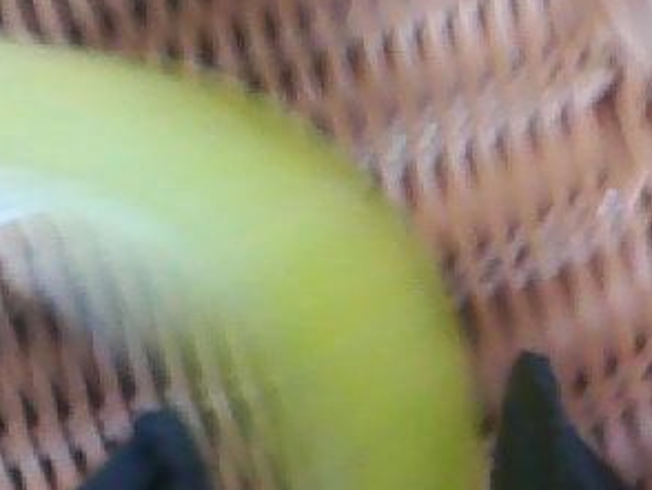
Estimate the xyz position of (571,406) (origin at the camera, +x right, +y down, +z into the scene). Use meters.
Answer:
(0.038, 0.025, 0.166)

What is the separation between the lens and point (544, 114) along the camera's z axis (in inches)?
6.58

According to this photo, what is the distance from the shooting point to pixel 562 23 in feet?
0.547

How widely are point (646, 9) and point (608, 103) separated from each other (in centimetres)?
1.6

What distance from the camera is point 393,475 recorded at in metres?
0.119

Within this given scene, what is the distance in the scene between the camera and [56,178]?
12.2 centimetres

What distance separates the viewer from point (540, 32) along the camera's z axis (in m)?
0.167

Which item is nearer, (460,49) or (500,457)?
(500,457)

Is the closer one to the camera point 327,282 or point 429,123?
point 327,282

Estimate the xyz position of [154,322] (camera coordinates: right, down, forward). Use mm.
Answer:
(-27, 12, 175)

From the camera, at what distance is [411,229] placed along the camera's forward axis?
0.167 meters

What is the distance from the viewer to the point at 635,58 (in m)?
0.161

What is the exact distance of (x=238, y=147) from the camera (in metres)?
0.123

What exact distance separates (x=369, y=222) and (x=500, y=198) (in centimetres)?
4.7

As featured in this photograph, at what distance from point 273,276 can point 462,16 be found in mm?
68

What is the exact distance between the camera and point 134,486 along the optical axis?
0.099 metres

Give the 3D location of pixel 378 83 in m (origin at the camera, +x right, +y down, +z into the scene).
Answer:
(0.008, -0.025, 0.170)

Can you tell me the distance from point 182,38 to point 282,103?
0.019 m

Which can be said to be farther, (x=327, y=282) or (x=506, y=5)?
(x=506, y=5)

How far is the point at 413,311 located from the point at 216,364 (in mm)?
55

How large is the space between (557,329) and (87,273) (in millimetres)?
75
